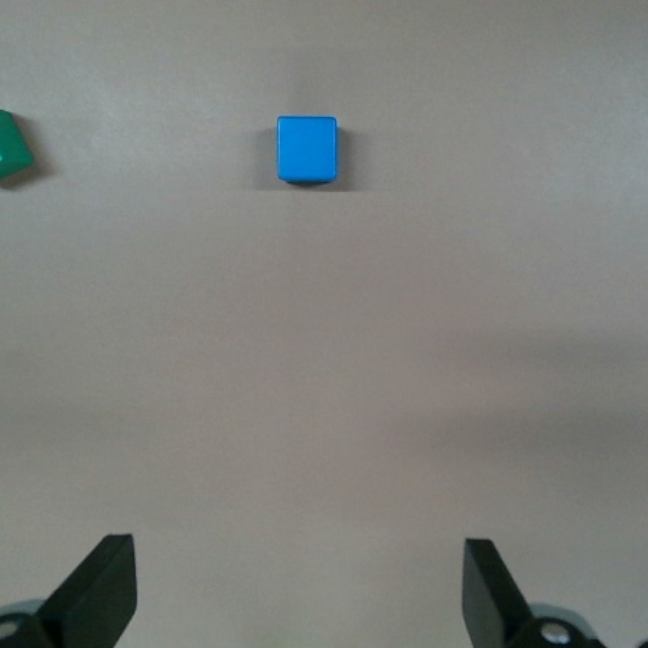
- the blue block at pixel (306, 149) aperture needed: 5.0 centimeters
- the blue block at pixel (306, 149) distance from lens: 45.6 centimeters
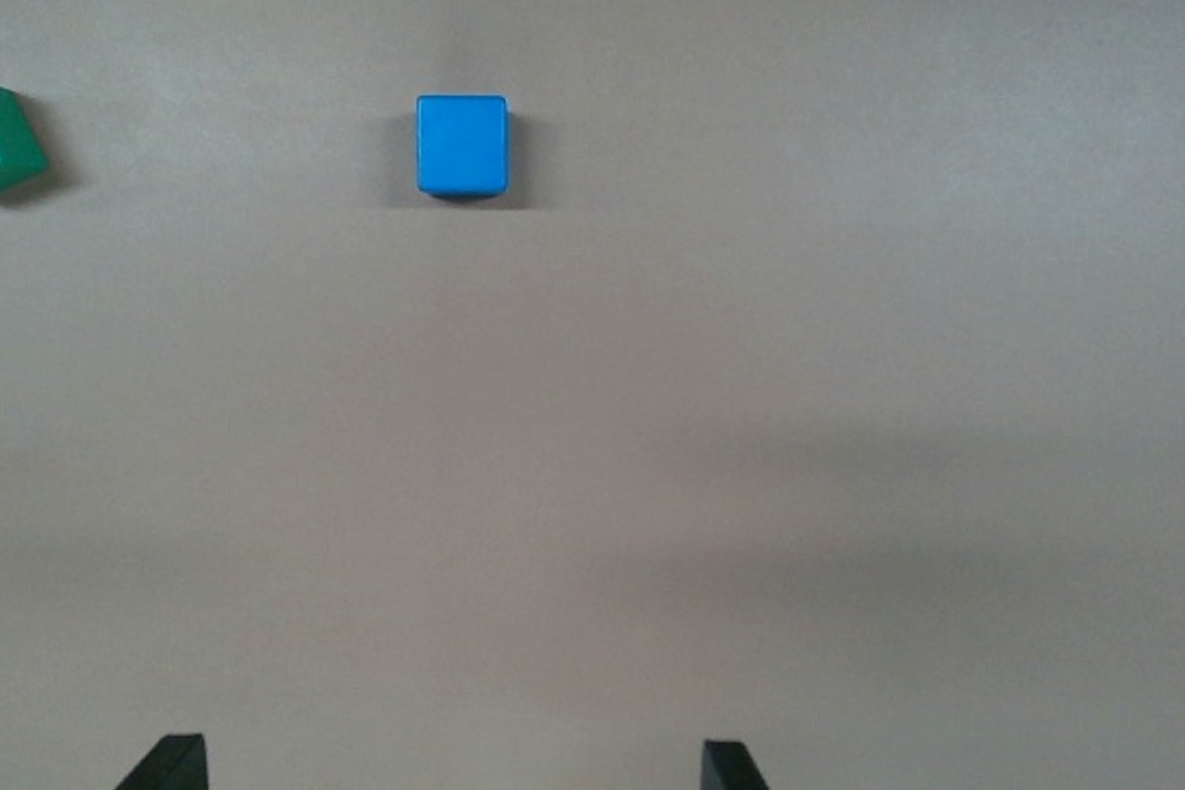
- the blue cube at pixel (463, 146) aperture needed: 5.1 centimeters
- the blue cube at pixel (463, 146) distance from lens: 45.4 centimeters
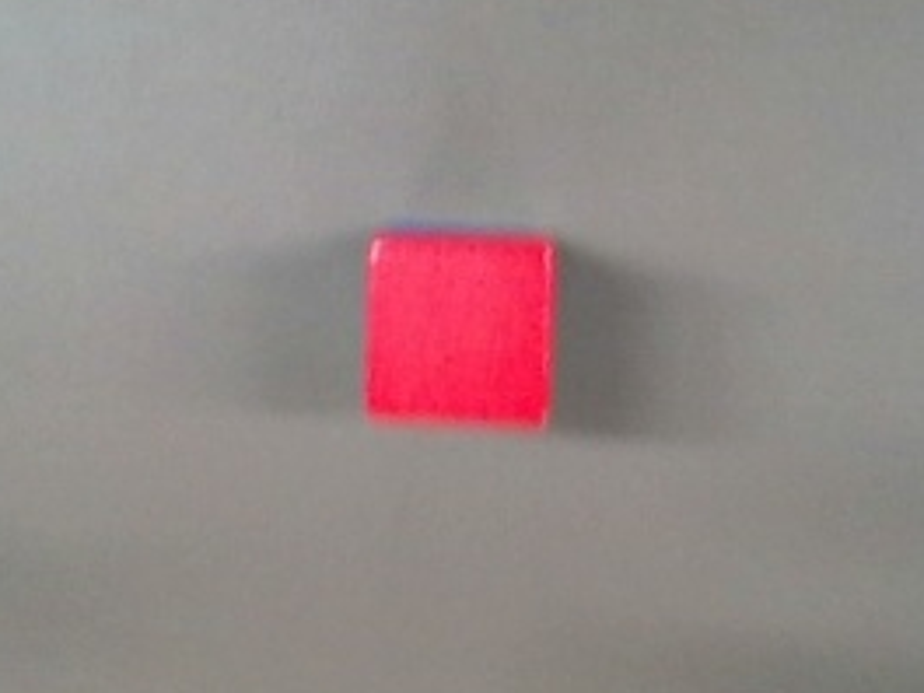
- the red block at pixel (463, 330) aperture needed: 5.3 centimeters
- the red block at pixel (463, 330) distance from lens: 38.4 centimeters
